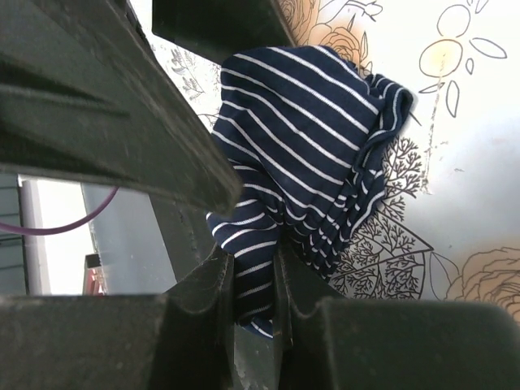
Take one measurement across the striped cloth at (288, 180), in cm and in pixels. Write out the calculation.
Actual size ≈ 10.4 cm
Edges: (245, 325), (328, 48)
Size in the image = √((328 − 245)² + (325 − 48)²) = 289 px
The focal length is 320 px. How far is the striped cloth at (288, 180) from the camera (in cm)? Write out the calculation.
Distance from the camera = focal length × actual size ÷ size in the image = 320 × 10.4 ÷ 289 = 11.5 cm
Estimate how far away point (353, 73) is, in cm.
11.2
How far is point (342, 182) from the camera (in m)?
0.12
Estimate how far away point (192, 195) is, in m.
0.08
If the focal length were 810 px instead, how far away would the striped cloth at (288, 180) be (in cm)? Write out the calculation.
Distance from the camera = focal length × actual size ÷ size in the image = 810 × 10.4 ÷ 289 = 29.1 cm
